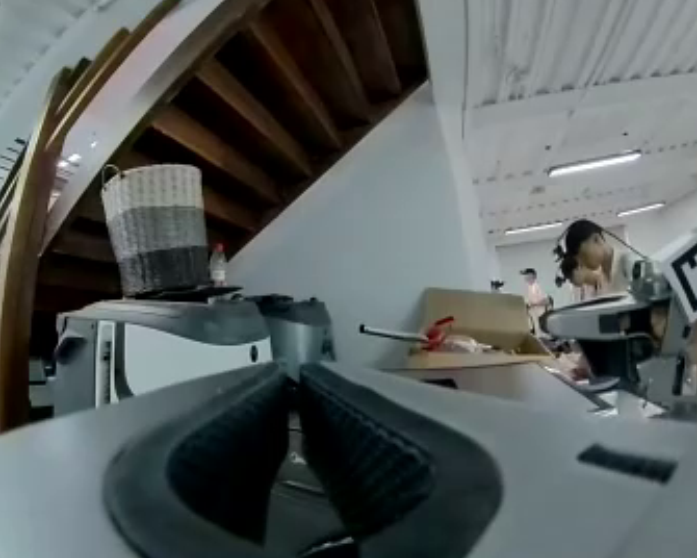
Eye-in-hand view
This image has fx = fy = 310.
Q1. depth from camera for the surface at (408, 80)
In metres, please. Digits only.
A1. 1.96

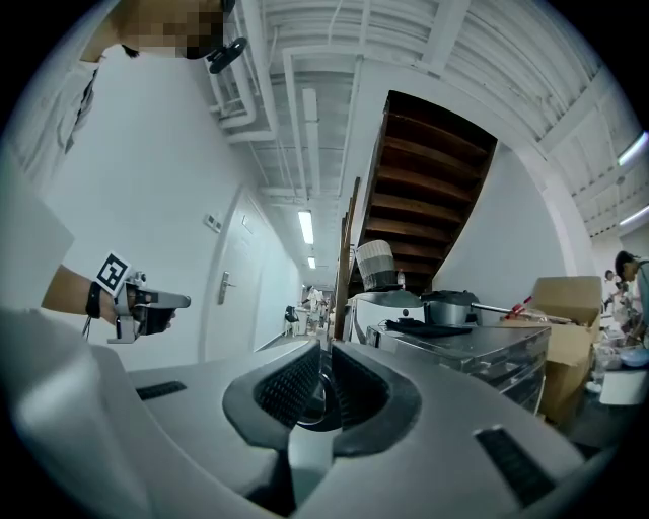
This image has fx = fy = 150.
Q2. depth from camera for the surface at (414, 297)
In metres, please. Digits only.
A2. 1.06

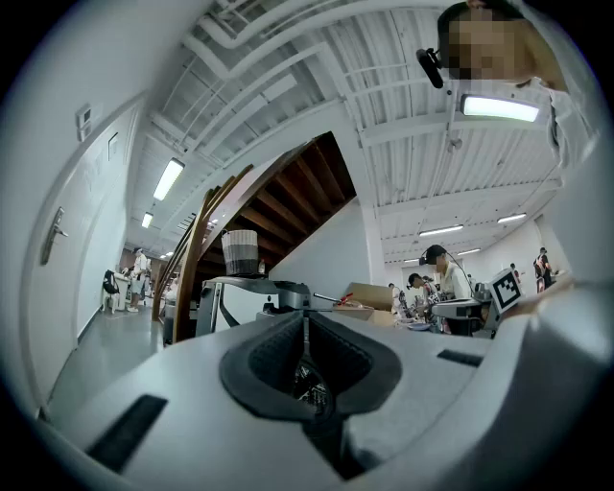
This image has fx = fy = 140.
Q3. depth from camera for the surface at (248, 169)
In metres, please. Digits only.
A3. 1.58

